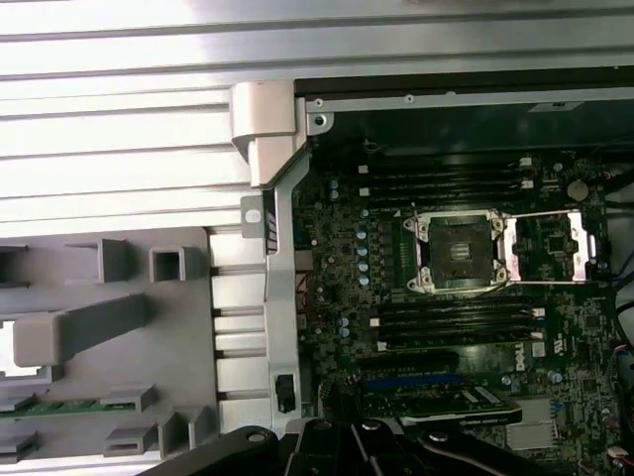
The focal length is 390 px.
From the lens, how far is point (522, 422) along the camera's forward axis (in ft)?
1.149

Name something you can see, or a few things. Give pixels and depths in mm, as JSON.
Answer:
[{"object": "slatted metal table", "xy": [120, 130], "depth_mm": 379}, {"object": "thin green strip", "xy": [59, 405], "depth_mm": 350}, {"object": "motherboard", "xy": [396, 328], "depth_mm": 356}]

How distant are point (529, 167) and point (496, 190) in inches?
1.33

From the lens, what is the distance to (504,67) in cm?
38.4

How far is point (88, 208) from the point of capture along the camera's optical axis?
0.377 metres

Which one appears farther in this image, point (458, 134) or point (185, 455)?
point (458, 134)

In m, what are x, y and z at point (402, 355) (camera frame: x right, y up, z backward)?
(0.079, -0.102, -0.357)

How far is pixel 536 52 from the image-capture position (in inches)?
15.13

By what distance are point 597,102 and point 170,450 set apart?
40.3 centimetres

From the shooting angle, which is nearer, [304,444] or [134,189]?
[304,444]

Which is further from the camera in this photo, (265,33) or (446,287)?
(265,33)

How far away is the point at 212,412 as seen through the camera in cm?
36.8

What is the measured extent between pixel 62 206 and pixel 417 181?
0.340 m

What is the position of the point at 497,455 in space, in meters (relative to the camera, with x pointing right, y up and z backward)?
(0.044, -0.051, -0.093)

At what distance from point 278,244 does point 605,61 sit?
1.279ft

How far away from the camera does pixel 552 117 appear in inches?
10.84

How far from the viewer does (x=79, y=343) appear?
0.256 m

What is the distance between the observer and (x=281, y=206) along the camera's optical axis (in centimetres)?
22.5
